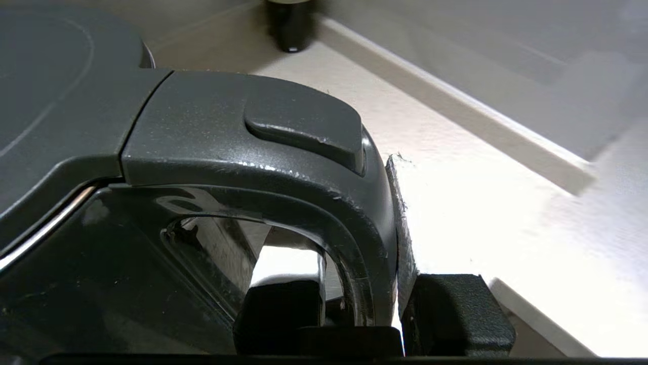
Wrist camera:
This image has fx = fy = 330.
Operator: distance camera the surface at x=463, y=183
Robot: about 433 millimetres
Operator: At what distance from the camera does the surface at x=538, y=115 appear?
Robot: about 408 millimetres
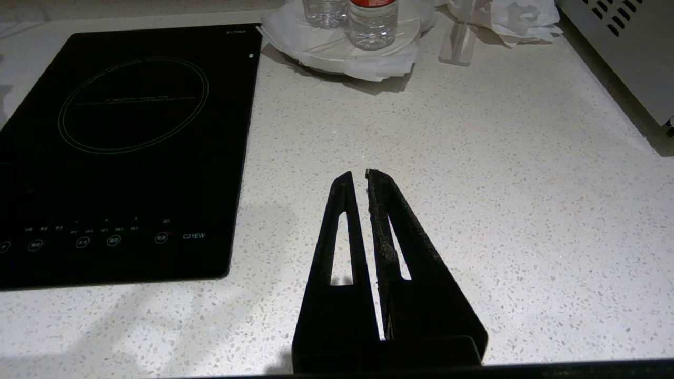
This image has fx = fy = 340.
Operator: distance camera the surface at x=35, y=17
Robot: about 551 millimetres
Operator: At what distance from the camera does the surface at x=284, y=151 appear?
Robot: about 380 millimetres
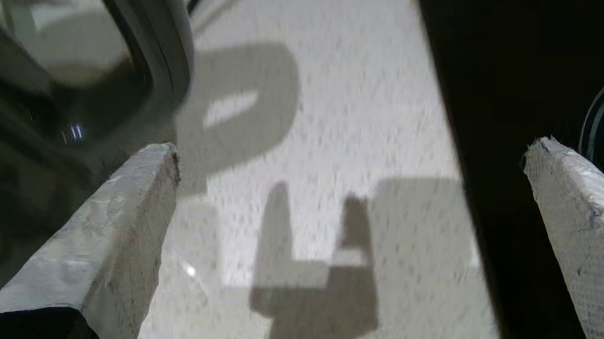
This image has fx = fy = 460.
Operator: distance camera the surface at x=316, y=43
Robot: about 286 millimetres
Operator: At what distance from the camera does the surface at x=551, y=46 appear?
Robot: about 277 millimetres
